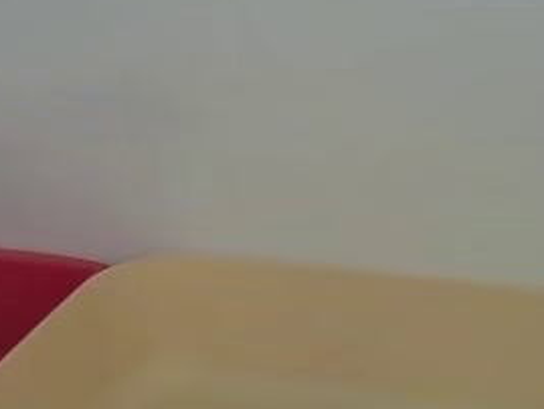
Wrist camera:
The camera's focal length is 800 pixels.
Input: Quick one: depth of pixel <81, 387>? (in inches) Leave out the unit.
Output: 15.3
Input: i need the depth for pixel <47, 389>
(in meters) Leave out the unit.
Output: 0.357
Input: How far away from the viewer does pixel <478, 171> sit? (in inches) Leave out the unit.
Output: 15.8
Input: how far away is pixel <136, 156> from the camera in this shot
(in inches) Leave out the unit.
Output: 17.3
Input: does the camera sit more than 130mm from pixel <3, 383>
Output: yep
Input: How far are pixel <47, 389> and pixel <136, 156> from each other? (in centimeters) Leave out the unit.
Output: 14.1
